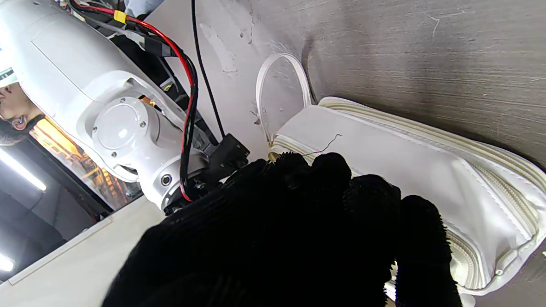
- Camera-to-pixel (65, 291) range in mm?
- 722 mm
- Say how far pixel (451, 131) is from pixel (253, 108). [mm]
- 372 mm
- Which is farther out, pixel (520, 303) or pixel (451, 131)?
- pixel (520, 303)
